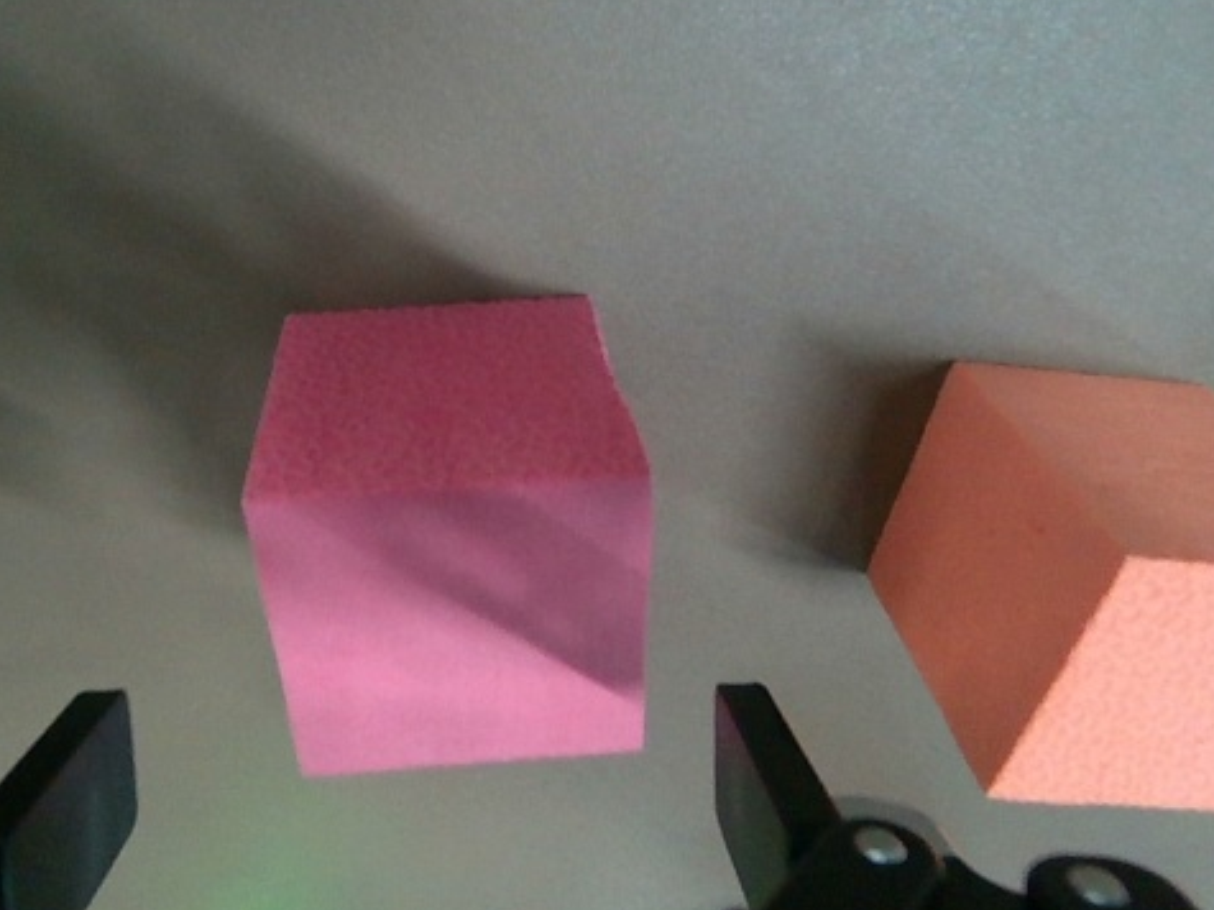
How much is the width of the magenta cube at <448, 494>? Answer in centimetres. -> 5.5 cm.
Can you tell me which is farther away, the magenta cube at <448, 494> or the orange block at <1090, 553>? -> The orange block.
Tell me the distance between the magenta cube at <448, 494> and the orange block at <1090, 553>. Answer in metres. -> 0.108 m.
